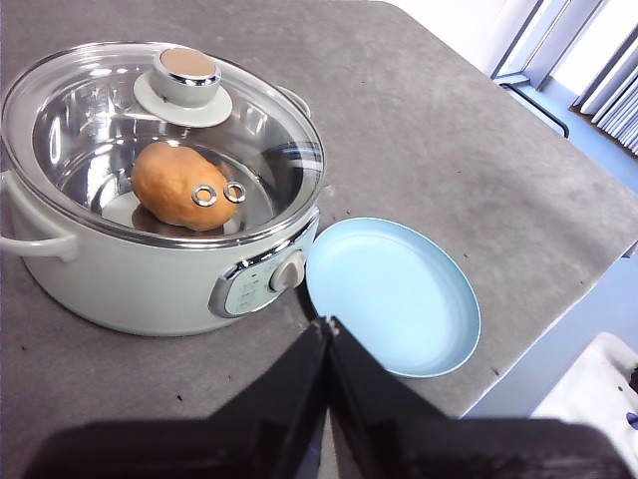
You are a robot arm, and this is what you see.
In this photo, which edge of the knob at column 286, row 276 faces toward the orange-brown potato: right or left? Return JSON. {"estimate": "left"}
To separate the orange-brown potato from the knob by inserting the gripper between them, on which side of the orange-brown potato does it enter in the image, left or right? Return JSON. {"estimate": "right"}
Moving sideways, through which edge could the lid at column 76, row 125 leave the frame after the shorter trip: left or right? Return JSON. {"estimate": "left"}
If this image loads line by line from the bottom up, which of the orange-brown potato or the knob appears on screen first? Return JSON. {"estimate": "the knob"}
In the camera's view, would moving the gripper a little to the right bring it sideways nearer to the lid? Return JSON. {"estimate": "no"}
